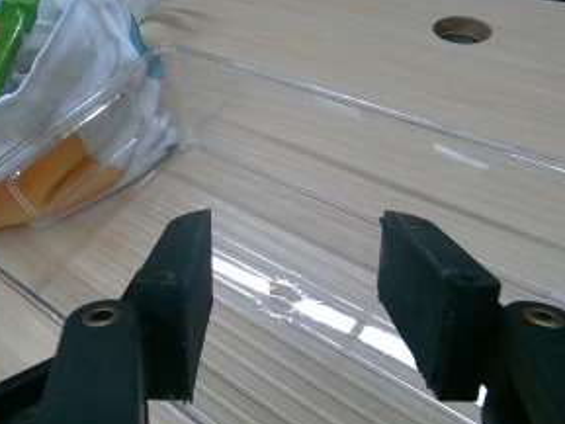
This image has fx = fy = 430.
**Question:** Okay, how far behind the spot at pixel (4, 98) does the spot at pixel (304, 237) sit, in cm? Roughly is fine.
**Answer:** approx. 6 centimetres

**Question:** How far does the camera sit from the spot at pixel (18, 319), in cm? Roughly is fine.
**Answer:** approx. 23 centimetres

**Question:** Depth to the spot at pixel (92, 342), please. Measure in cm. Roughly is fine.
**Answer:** approx. 6 centimetres

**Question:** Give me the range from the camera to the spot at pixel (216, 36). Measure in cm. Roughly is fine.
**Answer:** approx. 40 centimetres

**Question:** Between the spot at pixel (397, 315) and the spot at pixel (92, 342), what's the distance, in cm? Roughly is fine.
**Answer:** approx. 6 centimetres

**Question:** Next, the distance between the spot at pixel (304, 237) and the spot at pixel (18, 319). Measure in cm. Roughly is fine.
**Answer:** approx. 17 centimetres

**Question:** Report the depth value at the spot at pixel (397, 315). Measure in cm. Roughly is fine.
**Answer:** approx. 9 centimetres

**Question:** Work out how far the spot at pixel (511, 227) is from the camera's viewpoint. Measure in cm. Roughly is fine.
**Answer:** approx. 25 centimetres

